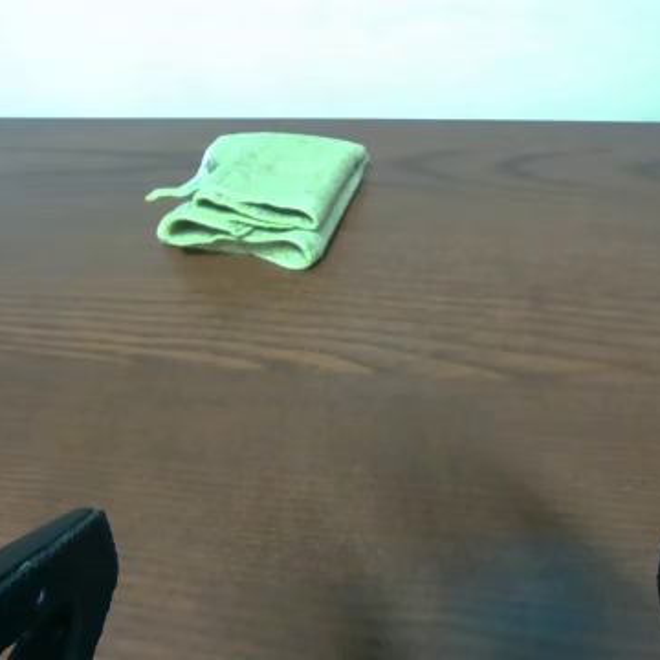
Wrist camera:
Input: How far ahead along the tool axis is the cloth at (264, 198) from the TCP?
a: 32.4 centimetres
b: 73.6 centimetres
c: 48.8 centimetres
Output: a
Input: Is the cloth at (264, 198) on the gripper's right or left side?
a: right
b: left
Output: b
